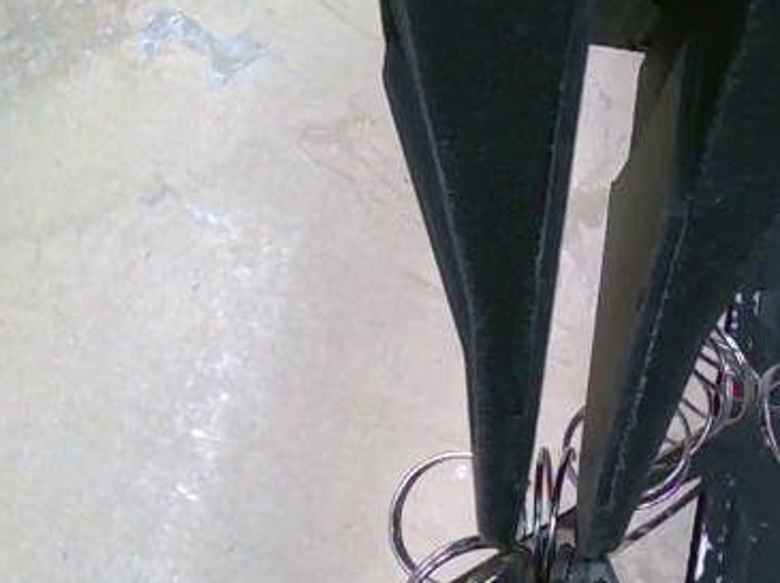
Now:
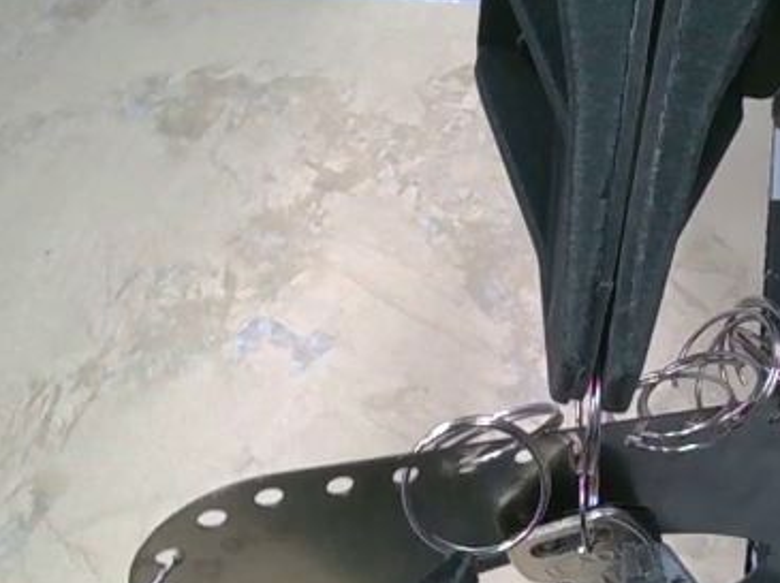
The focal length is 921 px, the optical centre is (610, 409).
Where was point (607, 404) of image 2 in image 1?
moved
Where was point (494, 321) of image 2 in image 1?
hidden
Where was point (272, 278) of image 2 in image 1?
out of view
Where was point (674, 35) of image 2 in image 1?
moved
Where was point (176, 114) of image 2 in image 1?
out of view
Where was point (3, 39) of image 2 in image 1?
out of view
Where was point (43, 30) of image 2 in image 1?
out of view
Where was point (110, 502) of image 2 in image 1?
out of view
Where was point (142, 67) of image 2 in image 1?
out of view
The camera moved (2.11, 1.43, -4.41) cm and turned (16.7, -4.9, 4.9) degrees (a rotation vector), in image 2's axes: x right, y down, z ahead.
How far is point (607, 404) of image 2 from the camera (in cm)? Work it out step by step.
Match in image 1: it moved, so can't triangulate
Estimated depth ≈ 14.0 cm
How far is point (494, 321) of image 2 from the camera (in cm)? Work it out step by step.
Match in image 1: hidden, so can't triangulate
Estimated depth ≈ 51.8 cm
